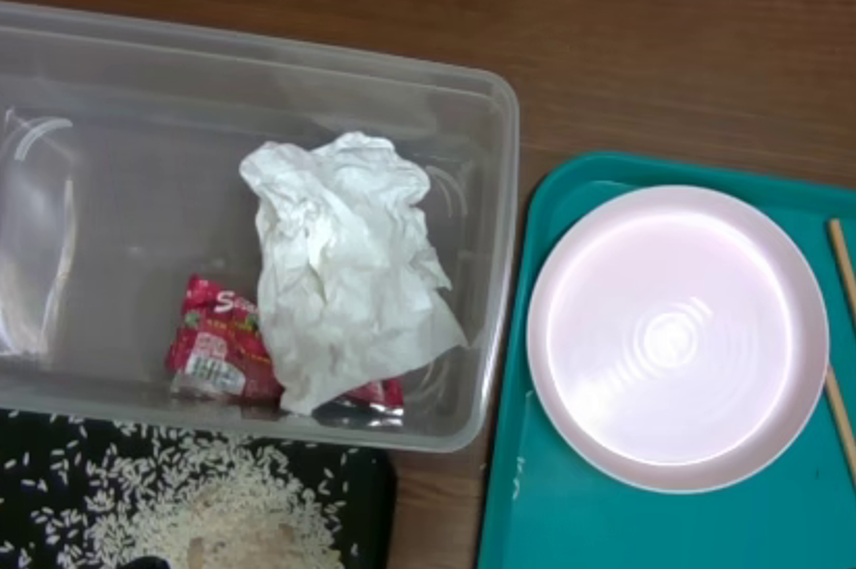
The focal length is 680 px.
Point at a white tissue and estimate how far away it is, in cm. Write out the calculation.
Location: (358, 322)
Edges: (320, 149), (372, 380)
Size in the image = √((372 - 320)² + (380 - 149)²) = 237 px
True size ≈ 13.6 cm
Depth = focal length × true size / size in the image = 680 × 13.6 / 237 = 39.0 cm
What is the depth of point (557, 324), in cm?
41.9
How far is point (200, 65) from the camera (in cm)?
34.8
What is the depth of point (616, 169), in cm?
42.4
